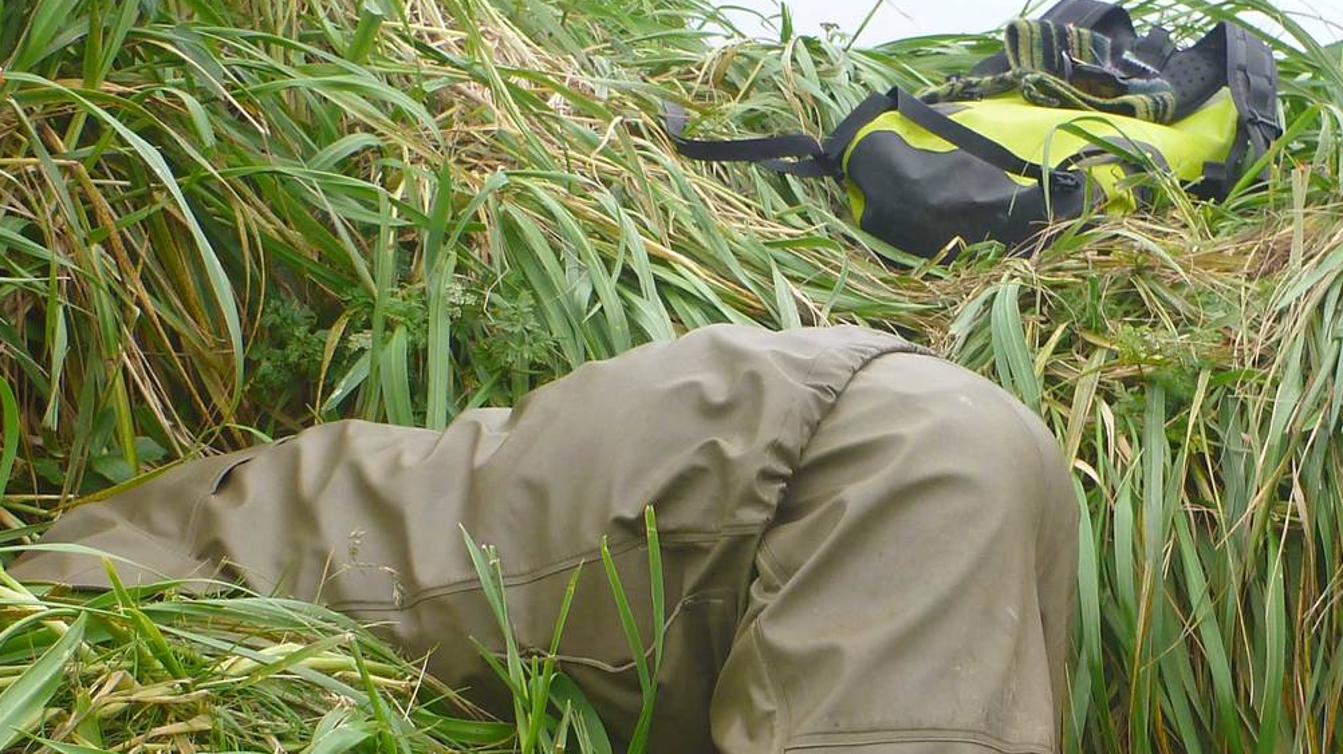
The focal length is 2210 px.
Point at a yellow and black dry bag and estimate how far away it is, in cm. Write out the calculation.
Pixel: (1039, 131)
Edge pixels: (682, 153), (1275, 87)
Apparent size = √((1275 − 682)² + (153 − 87)²) = 597 px
Real size ≈ 45.0 cm
Depth = focal length × real size ÷ apparent size = 2210 × 45.0 ÷ 597 = 166.6 cm
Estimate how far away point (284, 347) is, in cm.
137.8
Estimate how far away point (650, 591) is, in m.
1.116
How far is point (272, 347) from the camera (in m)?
1.377
